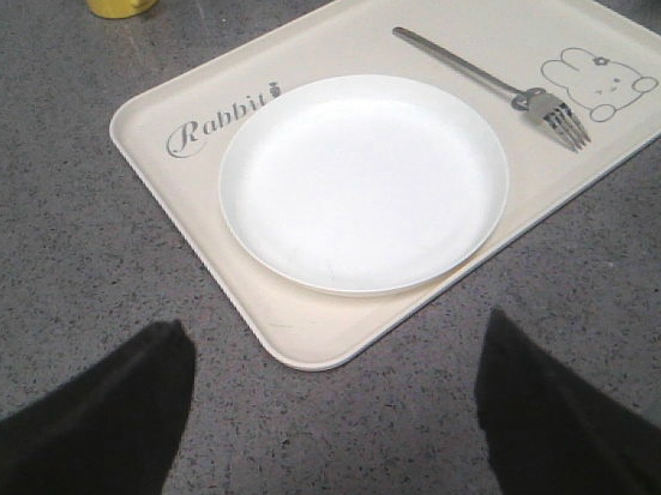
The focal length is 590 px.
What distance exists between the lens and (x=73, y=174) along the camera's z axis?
41.9 cm

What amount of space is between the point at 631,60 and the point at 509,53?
0.09 metres

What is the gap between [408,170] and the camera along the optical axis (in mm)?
393

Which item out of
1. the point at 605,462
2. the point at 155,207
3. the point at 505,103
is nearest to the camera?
the point at 605,462

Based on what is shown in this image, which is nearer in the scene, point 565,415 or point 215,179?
point 565,415

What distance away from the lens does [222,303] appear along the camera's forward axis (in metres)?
0.35

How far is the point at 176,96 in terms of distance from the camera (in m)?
0.45

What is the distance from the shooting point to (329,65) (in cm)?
46.6

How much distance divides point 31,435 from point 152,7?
0.53 m

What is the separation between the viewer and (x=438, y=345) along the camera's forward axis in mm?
324

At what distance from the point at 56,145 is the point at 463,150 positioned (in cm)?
29.5

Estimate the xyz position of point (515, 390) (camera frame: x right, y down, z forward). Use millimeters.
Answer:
(31, 24, 101)

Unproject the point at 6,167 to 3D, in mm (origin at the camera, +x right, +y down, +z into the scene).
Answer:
(-233, -58, 428)

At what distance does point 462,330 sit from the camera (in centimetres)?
32.9

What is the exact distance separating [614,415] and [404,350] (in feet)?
0.80

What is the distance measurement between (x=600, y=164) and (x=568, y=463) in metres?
0.35

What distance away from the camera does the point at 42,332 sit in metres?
0.35

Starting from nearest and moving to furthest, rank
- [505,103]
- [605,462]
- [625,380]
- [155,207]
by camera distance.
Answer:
[605,462] < [625,380] < [155,207] < [505,103]

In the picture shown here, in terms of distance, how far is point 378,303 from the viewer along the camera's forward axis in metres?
0.34

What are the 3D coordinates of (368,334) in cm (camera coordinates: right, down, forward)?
(2.1, 4.8, 32.5)

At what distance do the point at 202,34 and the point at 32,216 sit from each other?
0.702ft

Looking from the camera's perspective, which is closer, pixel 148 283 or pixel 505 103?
pixel 148 283

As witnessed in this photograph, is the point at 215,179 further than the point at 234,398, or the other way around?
the point at 215,179
